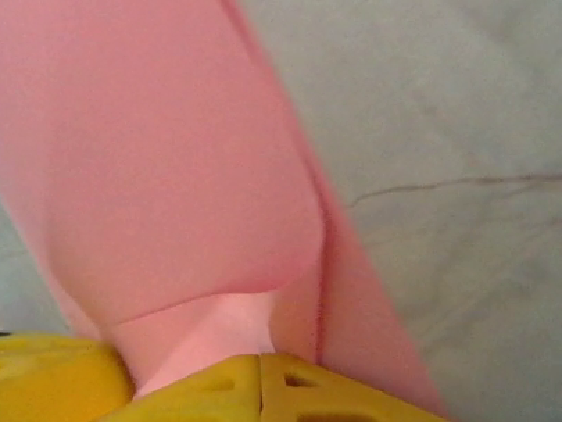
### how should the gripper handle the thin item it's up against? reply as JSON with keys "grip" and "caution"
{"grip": "light pinch on a loose edge or fold", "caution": "move slowly so it doesn't crease or tear"}

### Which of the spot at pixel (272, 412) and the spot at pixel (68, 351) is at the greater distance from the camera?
The spot at pixel (68, 351)

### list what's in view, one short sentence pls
A folded pink sheet-like item, a grey veined surface, and yellow gripper fingers at the bottom edge.

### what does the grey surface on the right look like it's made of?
Stone or marble-look tile

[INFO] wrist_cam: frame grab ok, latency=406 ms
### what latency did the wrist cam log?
The wrist cam logged a latency of 406 ms.

